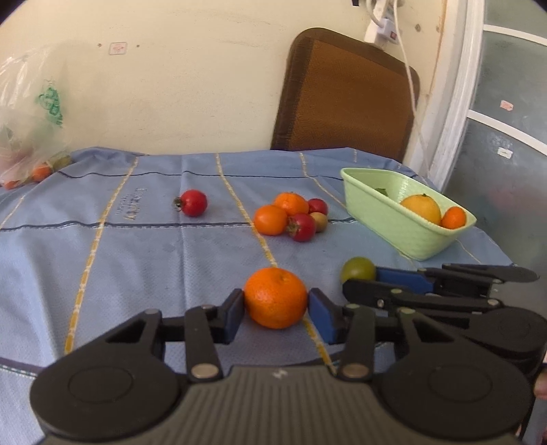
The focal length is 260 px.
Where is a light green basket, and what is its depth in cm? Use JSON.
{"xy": [416, 237], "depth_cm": 24.5}
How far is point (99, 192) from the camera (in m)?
0.264
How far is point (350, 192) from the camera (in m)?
0.312
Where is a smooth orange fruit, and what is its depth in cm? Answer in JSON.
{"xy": [276, 295], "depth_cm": 13.8}
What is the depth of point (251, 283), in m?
0.145
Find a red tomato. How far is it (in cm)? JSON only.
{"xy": [192, 201], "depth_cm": 24.5}
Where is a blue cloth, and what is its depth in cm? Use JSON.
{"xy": [156, 257], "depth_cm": 19.2}
